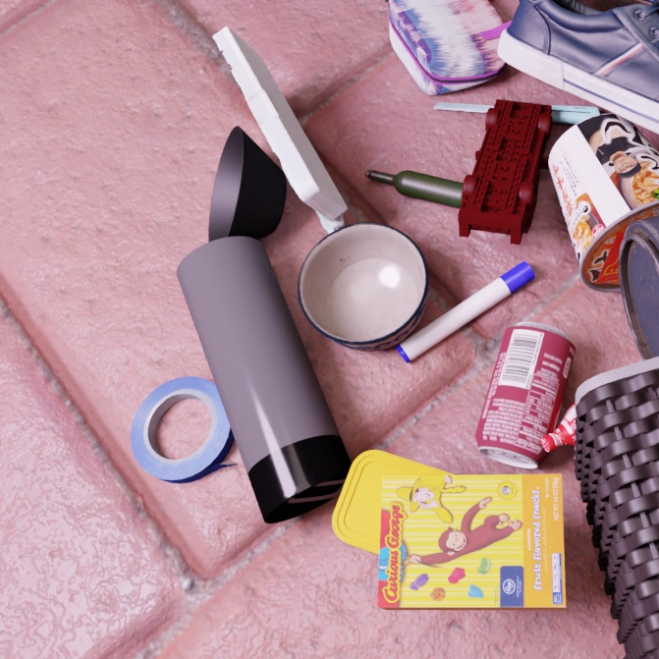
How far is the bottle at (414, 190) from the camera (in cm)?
86.7
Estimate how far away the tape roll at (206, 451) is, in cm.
80.3
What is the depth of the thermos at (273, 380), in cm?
78.0
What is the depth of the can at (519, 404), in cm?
76.3
